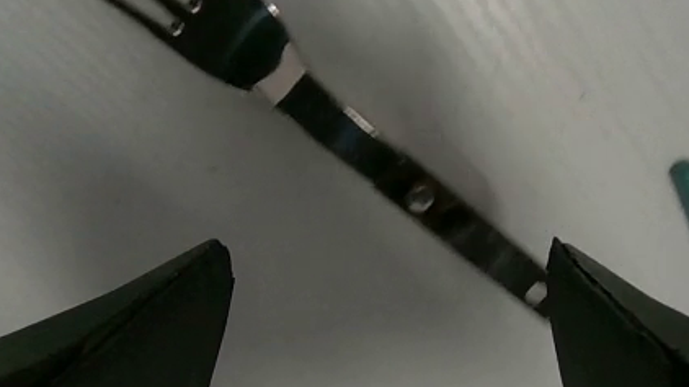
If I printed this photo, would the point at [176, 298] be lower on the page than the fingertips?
yes
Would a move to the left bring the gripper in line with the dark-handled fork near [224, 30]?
yes
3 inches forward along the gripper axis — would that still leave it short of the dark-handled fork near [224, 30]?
no
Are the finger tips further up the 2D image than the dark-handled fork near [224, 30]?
no
